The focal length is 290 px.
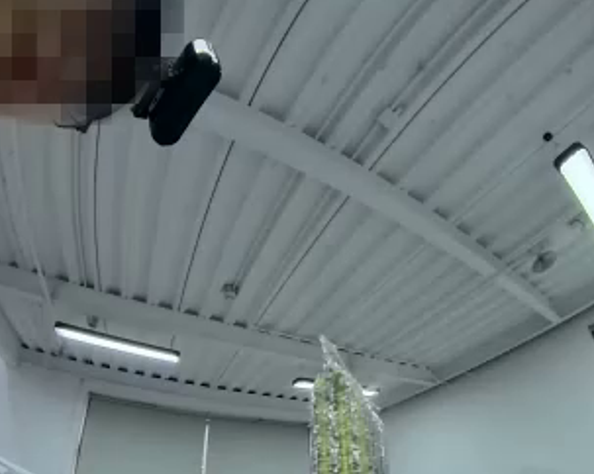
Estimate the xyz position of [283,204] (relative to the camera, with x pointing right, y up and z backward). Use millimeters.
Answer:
(-87, 205, -1957)

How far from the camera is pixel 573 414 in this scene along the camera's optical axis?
1866mm

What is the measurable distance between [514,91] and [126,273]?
9.601 ft

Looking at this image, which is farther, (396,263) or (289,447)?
(289,447)

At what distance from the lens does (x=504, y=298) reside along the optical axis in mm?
2468

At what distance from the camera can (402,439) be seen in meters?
3.645

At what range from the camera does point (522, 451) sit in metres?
2.102

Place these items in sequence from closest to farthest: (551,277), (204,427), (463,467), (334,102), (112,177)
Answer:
(334,102), (112,177), (551,277), (463,467), (204,427)

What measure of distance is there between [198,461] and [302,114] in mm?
4485

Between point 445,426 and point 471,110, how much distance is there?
150.84 inches

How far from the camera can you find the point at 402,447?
140.65 inches

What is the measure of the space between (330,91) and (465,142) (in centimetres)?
79.6

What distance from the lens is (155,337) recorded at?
3122 millimetres

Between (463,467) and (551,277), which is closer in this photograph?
(551,277)

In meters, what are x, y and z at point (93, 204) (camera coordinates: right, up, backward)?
(-1.381, 0.288, -1.968)

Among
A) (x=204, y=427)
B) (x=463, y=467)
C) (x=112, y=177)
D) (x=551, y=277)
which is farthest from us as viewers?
(x=204, y=427)

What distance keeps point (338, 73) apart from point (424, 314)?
2262 millimetres

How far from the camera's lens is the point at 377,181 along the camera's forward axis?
171.2 centimetres

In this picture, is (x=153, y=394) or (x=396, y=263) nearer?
(x=396, y=263)

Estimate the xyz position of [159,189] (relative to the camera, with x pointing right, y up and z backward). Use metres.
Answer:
(-0.852, 0.325, -1.904)

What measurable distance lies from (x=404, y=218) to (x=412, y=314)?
4.616 feet

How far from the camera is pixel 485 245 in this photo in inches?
81.41

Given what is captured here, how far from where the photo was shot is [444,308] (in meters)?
2.632
